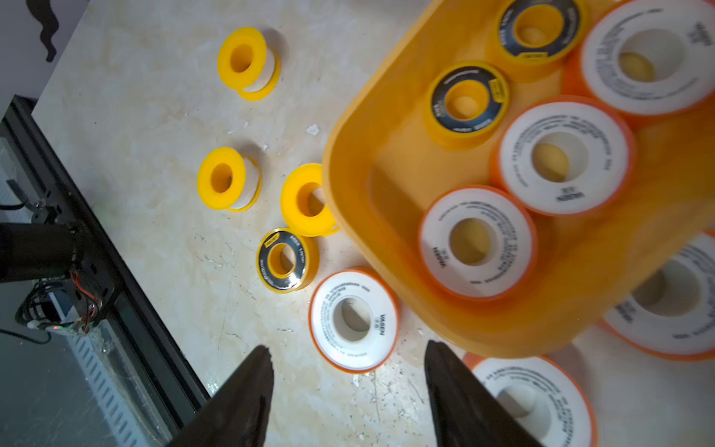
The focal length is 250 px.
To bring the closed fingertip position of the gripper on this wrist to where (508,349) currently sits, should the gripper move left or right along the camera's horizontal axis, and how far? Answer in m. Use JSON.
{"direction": "right", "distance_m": 0.083}

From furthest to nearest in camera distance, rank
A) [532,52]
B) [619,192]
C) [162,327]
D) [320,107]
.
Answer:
[162,327]
[320,107]
[532,52]
[619,192]

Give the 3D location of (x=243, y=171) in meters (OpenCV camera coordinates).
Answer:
(-0.099, -0.039, 0.235)

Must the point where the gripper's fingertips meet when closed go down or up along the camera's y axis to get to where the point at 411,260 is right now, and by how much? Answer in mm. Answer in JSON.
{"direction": "up", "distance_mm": 19}

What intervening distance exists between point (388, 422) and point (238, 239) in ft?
0.677

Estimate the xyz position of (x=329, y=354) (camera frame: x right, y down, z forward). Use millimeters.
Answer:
(-16, 102, 197)

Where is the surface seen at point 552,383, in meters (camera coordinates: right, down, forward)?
(0.125, 0.096, 0.154)

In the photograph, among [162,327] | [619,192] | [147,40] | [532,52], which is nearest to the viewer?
[619,192]

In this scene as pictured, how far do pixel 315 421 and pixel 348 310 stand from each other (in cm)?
9.6

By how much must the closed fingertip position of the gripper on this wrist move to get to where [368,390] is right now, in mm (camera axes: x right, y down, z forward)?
(15, 85, 113)

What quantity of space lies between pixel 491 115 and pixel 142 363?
1.370ft

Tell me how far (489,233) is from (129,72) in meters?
0.466

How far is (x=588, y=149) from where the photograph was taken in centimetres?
15.5

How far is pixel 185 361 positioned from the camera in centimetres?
26.9

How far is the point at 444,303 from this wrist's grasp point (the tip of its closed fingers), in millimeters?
95

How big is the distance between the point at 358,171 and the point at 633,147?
170 millimetres

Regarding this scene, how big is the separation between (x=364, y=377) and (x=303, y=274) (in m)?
0.095

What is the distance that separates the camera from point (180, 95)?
303mm

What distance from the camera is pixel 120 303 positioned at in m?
0.304

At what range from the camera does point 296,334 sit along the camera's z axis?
233 millimetres

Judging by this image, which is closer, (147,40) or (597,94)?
(597,94)

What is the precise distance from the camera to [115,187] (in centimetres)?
32.6

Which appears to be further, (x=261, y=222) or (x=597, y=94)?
(x=261, y=222)

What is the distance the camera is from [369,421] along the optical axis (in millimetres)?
206

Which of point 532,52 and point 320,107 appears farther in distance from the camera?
point 320,107

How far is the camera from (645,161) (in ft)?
0.516

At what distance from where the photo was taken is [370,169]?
217mm
